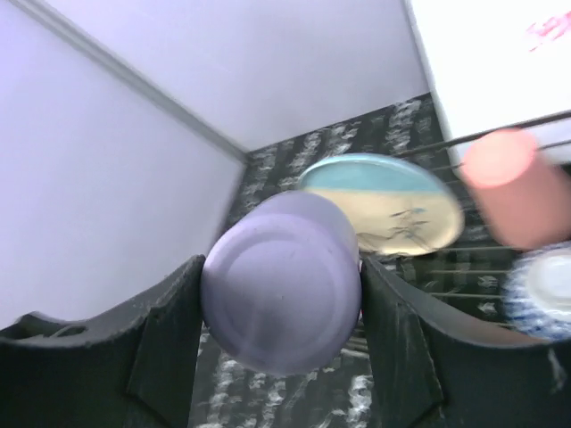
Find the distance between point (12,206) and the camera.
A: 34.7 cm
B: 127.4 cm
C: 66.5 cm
C
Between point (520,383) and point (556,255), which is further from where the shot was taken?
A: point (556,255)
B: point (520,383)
A
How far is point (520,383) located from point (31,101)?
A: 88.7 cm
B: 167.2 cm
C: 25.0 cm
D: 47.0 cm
A
